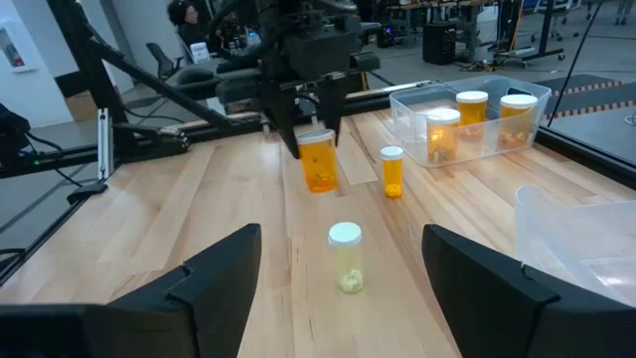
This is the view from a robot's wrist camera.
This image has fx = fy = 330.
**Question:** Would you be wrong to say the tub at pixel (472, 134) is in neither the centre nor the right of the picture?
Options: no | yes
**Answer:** yes

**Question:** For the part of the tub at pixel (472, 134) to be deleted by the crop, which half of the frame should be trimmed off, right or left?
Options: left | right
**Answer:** right

